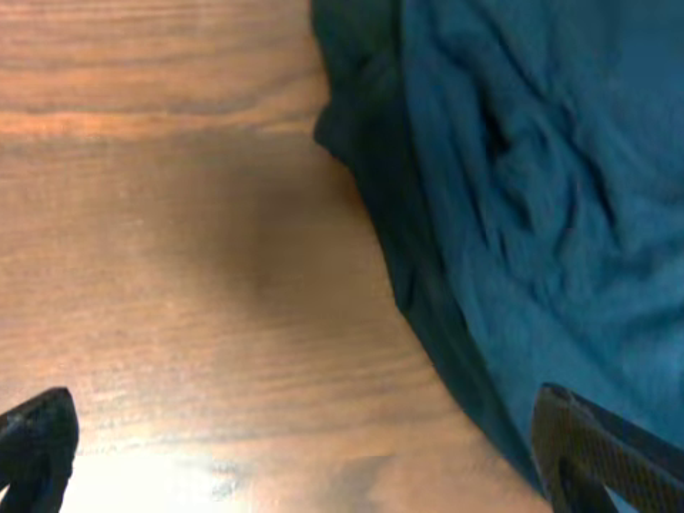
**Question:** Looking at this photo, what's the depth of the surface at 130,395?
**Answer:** Approximately 21.7 centimetres

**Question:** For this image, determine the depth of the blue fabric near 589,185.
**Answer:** Approximately 25.8 centimetres

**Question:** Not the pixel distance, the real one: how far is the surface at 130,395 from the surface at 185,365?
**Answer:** Approximately 3.0 centimetres

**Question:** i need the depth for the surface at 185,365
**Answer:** Approximately 22.6 centimetres

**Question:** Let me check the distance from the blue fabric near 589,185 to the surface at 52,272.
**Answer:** Approximately 28.3 centimetres

